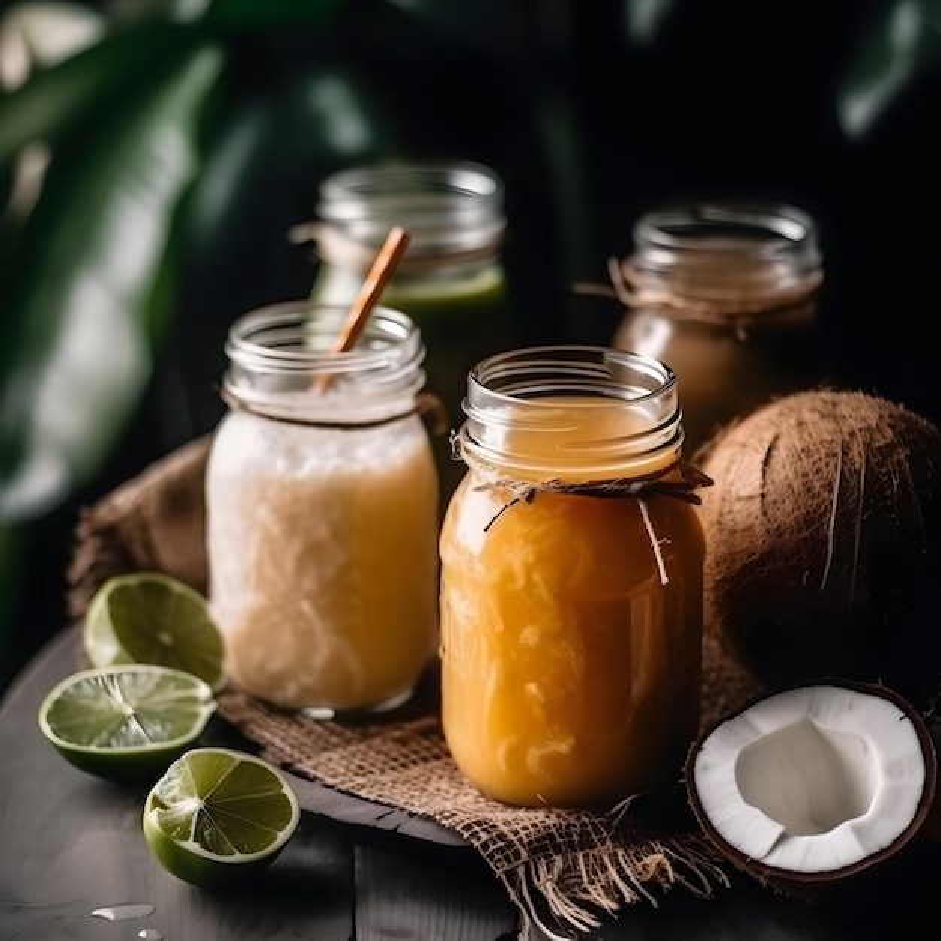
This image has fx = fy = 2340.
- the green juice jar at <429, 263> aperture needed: 6.8 centimetres
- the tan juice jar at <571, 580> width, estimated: 7.2 centimetres
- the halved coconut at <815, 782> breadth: 6.9 centimetres
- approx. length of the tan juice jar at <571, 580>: 13.2 centimetres
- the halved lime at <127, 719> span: 5.4 centimetres
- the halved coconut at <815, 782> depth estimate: 66.4 centimetres
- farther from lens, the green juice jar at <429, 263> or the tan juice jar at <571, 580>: the green juice jar
